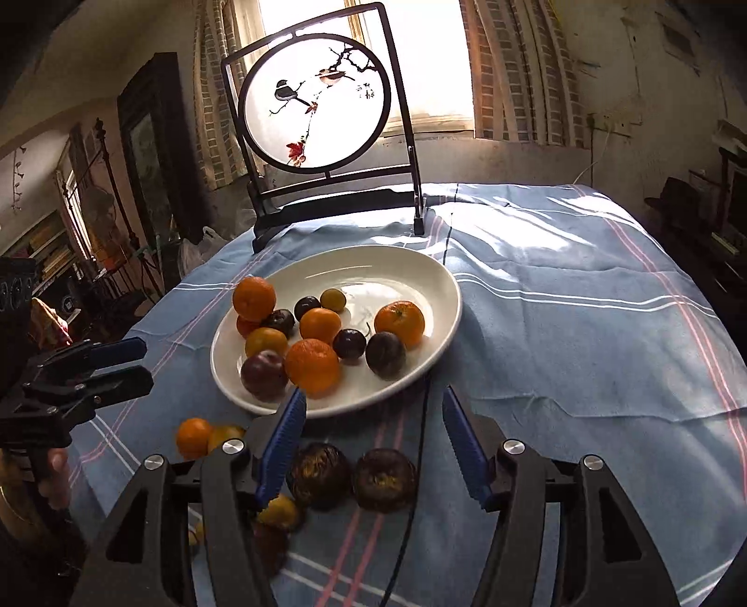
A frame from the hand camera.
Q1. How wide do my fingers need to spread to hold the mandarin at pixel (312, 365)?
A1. 42 mm

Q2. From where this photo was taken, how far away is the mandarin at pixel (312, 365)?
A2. 213 mm from the camera.

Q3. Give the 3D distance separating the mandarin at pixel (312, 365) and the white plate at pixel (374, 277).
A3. They're about 168 mm apart.

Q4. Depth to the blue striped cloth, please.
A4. Roughly 215 mm.

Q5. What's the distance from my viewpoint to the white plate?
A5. Around 349 mm.

